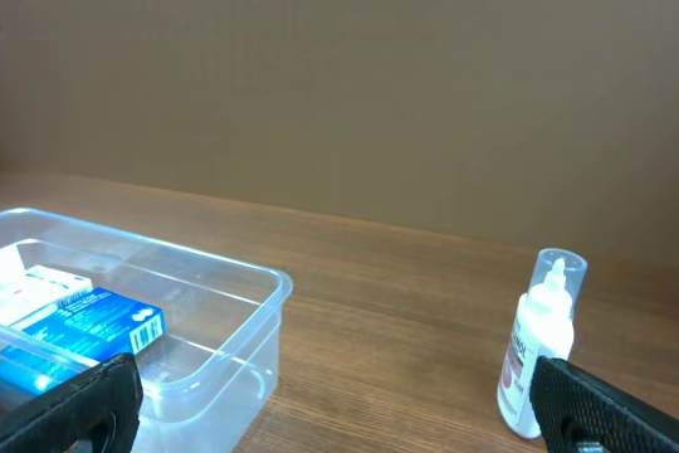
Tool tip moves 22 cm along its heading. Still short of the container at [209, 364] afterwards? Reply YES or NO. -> NO
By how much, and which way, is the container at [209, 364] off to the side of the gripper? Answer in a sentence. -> The off-center distance of the container at [209, 364] from the gripper centerline is 7.4 cm left.
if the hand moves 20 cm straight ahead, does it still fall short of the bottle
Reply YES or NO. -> NO
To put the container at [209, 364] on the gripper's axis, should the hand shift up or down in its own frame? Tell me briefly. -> Go down.
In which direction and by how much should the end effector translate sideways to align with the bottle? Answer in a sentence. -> In the left-right direction, the bottle is displaced from the claw by 12.7 cm right.
